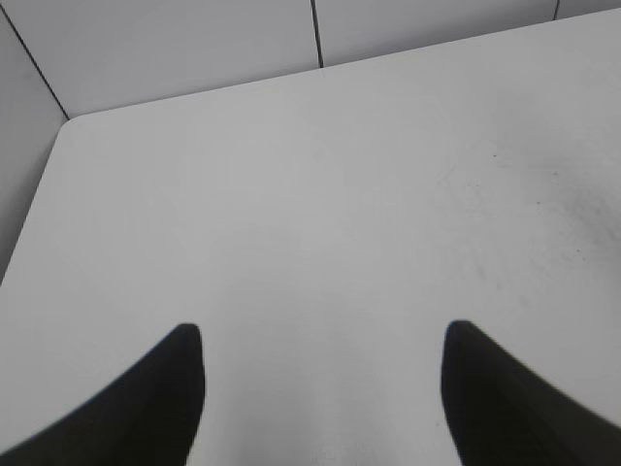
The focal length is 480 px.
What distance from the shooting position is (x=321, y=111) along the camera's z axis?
557 millimetres

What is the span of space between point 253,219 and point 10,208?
0.890 feet

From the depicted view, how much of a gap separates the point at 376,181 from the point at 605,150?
211 millimetres

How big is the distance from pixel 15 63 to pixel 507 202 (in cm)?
55.2

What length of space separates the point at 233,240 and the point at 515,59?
15.62 inches

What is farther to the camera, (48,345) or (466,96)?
(466,96)

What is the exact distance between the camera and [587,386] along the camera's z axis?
309mm

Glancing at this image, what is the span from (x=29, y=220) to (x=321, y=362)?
0.35m

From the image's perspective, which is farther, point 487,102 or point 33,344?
point 487,102

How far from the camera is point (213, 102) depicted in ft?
1.98

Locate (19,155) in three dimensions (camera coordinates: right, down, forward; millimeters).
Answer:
(-325, -69, 538)

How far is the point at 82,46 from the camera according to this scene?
577 mm

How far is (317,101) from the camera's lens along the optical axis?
0.57m

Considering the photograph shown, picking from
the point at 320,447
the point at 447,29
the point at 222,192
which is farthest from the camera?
the point at 447,29

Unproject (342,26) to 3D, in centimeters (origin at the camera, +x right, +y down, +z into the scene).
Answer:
(3.9, -23.7, 59.8)

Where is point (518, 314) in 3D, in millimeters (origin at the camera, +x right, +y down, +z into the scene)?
(151, 70, 350)

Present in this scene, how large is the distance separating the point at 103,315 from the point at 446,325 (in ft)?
0.92

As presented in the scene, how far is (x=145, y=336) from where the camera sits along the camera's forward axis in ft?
1.26

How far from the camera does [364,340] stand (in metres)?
0.35

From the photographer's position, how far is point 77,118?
626 mm

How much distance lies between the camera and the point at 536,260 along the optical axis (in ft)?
1.24

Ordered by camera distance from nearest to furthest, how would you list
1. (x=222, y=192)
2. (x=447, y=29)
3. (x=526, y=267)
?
(x=526, y=267), (x=222, y=192), (x=447, y=29)
